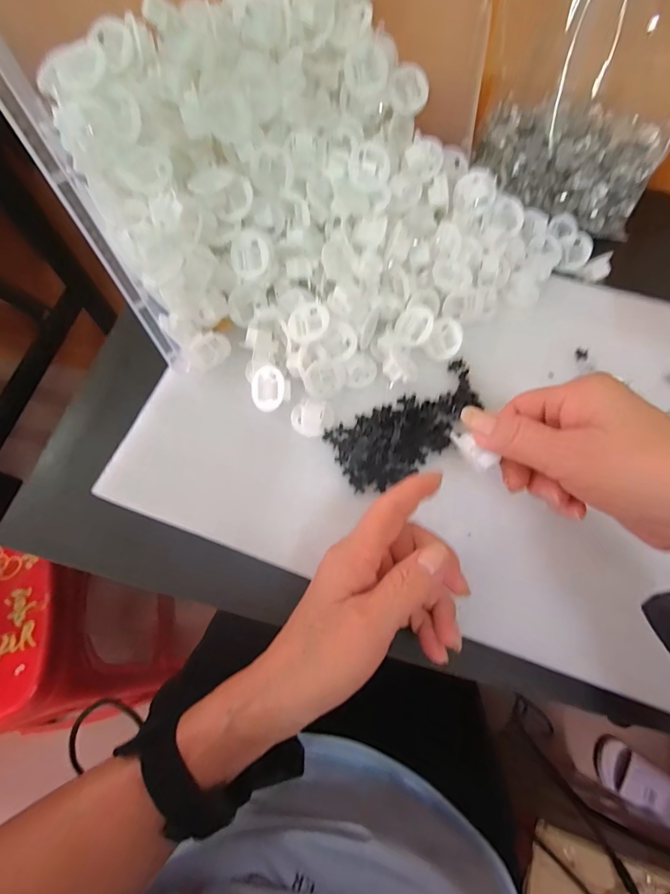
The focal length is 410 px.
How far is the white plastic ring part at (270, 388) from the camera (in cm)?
31.2
